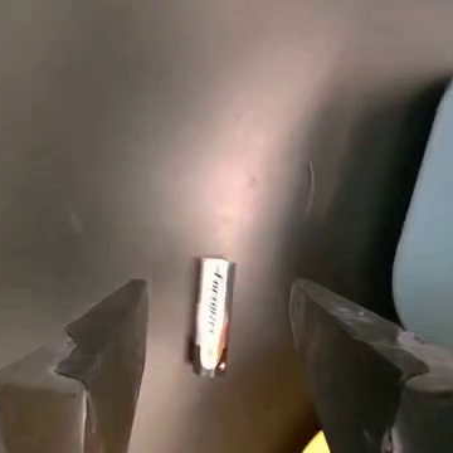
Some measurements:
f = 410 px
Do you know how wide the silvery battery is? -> 1.4 centimetres
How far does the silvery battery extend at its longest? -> 5.3 centimetres
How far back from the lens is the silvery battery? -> 18.0 centimetres
